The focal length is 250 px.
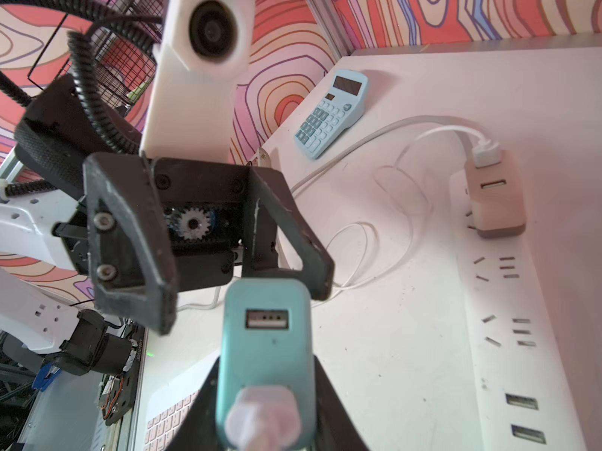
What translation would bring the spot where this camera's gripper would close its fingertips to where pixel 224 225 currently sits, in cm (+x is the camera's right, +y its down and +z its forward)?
(-3.8, -5.0, 6.3)

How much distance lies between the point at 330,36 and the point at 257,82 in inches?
8.14

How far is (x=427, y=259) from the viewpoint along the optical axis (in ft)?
0.846

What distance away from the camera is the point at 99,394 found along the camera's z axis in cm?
45.0

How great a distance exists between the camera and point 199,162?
0.134m

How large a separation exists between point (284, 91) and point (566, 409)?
68.3 centimetres

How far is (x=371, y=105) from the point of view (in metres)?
0.455

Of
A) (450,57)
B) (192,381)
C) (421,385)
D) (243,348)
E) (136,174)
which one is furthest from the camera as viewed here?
(450,57)

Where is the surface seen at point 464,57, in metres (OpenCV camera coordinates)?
(0.222, -0.217, 0.380)

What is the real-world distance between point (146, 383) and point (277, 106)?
0.647 meters

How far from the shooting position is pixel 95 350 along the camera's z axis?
405 mm

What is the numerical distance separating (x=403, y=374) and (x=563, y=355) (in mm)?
96

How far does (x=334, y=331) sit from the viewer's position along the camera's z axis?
271 millimetres

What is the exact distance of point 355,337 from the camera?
10.08 inches

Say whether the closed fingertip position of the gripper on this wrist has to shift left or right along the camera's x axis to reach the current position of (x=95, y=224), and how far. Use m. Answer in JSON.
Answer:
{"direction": "left", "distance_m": 0.076}

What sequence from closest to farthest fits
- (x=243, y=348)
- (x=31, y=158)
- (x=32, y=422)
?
(x=243, y=348)
(x=31, y=158)
(x=32, y=422)

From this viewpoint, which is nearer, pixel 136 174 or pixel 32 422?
pixel 136 174

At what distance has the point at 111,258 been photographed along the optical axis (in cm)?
10.2

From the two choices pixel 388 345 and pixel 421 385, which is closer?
pixel 421 385

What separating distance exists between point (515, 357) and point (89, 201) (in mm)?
263

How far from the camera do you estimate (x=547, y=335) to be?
0.179 m

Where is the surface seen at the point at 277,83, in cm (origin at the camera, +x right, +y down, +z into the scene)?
(-6.5, -34.0, 64.6)

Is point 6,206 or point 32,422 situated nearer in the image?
point 6,206

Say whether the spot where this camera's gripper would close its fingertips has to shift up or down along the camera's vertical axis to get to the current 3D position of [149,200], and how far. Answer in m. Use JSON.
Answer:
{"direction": "up", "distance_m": 0.060}

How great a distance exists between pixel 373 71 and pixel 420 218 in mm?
353

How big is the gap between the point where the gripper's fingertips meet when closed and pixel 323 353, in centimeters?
18.9

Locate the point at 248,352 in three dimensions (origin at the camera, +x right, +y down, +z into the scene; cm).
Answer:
(-1.6, 3.4, 7.1)
